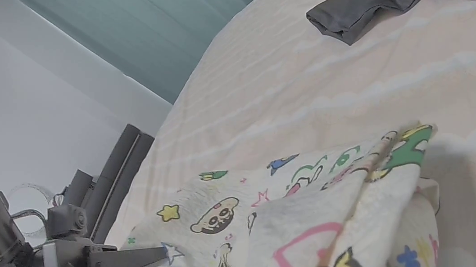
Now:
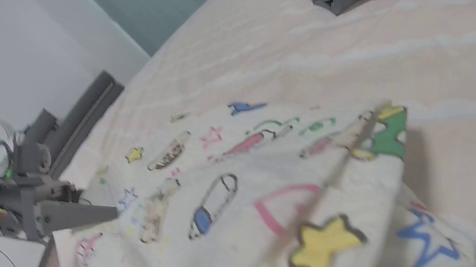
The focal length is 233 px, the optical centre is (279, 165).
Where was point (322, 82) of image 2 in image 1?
[355, 124]
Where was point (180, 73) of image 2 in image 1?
[207, 122]
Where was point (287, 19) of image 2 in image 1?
[300, 55]
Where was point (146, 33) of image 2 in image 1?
[164, 84]
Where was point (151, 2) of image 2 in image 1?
[160, 52]
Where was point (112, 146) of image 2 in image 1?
[156, 203]
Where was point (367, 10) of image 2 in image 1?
[378, 34]
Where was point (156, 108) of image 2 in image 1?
[191, 161]
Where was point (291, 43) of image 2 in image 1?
[312, 82]
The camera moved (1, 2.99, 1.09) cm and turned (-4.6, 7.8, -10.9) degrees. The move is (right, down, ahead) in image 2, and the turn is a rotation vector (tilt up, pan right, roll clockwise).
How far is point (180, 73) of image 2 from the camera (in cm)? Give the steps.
In image 1: (207, 122)
Lens distortion: too large to triangulate
Estimated depth ≈ 47.2 cm
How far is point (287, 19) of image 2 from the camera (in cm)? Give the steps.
In image 1: (300, 55)
Lens distortion: too large to triangulate
Estimated depth ≈ 32.4 cm
